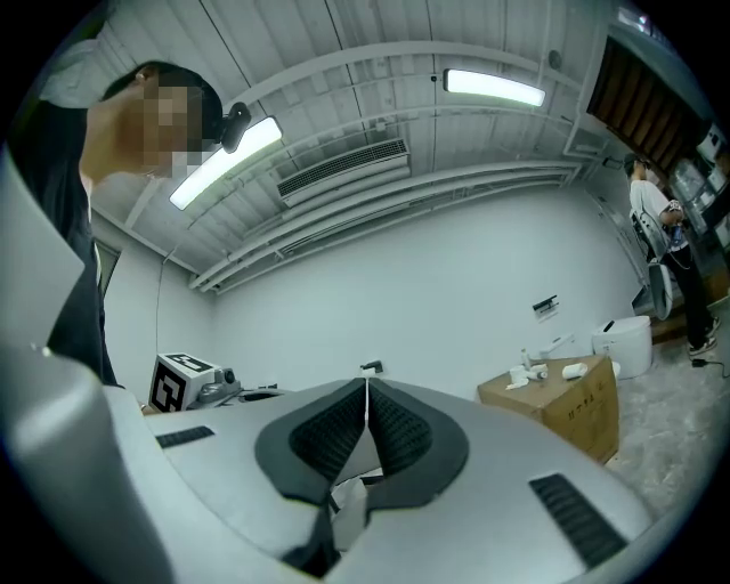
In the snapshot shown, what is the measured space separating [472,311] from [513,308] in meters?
0.426

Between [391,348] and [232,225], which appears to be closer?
[391,348]

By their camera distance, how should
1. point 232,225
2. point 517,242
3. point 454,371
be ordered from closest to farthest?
point 454,371 → point 517,242 → point 232,225

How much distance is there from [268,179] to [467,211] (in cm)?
222.2

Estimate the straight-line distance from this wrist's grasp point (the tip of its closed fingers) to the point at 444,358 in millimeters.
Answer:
1472

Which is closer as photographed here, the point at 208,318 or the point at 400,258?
the point at 400,258

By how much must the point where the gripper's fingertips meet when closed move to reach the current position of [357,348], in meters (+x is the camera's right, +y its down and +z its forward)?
(-0.075, 0.452, 1.415)

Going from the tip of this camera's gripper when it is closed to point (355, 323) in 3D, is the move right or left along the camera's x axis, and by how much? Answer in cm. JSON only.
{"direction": "left", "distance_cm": 10.0}

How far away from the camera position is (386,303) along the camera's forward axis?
5.282ft

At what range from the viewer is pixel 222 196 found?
1.339 m

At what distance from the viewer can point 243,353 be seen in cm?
177.5

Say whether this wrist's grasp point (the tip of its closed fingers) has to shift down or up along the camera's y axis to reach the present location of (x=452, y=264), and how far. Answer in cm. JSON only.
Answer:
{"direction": "up", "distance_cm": 34.4}

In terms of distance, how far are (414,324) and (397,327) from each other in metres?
0.156

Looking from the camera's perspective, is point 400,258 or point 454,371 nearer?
point 454,371

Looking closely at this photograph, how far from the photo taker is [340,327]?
162.5 cm

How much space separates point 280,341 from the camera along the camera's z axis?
1717 mm

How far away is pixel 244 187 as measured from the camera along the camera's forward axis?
1.359 metres

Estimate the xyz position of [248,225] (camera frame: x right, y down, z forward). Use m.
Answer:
(-1.436, -0.825, 1.760)

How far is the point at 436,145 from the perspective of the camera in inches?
56.41

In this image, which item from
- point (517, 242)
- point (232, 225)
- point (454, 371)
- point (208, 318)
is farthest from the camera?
point (208, 318)

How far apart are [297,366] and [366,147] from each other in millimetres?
2170

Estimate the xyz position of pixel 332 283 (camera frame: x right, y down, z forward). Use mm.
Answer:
(-366, -105, 1819)

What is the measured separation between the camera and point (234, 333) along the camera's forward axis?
190.9cm

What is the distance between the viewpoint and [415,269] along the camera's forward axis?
1660 mm

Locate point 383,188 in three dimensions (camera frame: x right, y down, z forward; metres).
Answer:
(0.164, -0.996, 1.482)

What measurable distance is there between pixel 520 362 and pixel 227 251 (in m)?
3.213

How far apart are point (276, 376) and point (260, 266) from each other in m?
1.434
